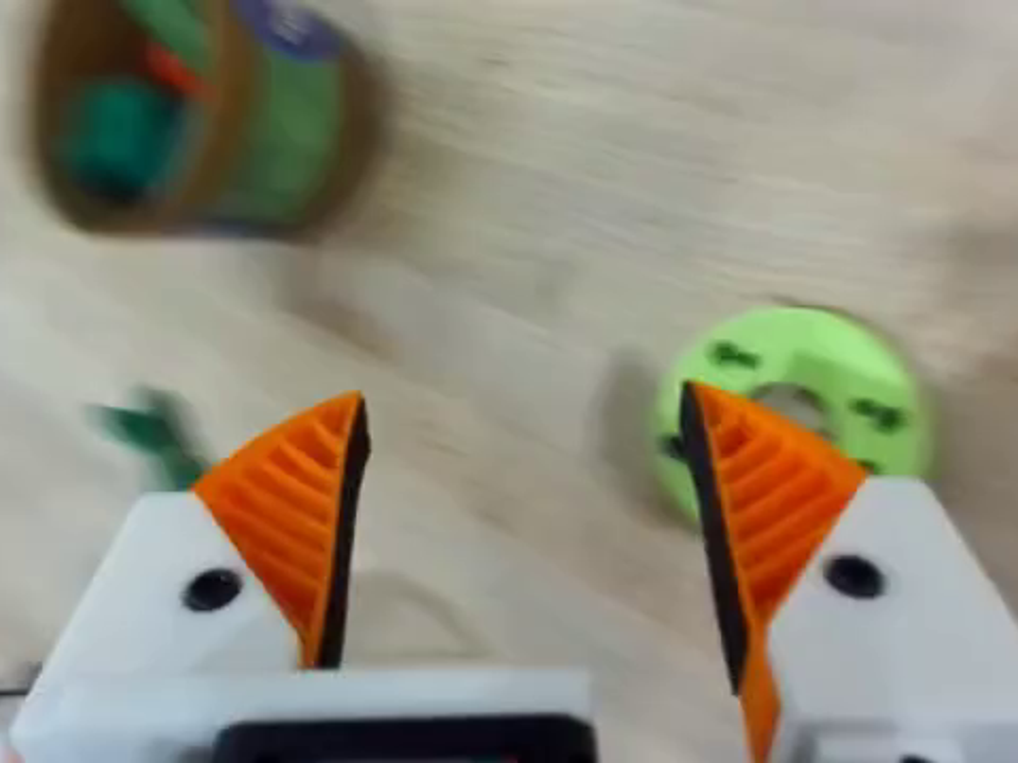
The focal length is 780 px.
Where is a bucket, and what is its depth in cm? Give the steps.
Pixel: (268, 166)
Edge pixels: (30, 118), (376, 118)
Apparent size = 376 − 30 = 346 px
Actual size ≈ 15.7 cm
Distance from the camera = focal length × actual size ÷ apparent size = 780 × 15.7 ÷ 346 = 35.4 cm
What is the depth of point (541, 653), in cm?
33.9
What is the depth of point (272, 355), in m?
0.422
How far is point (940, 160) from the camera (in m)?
0.261
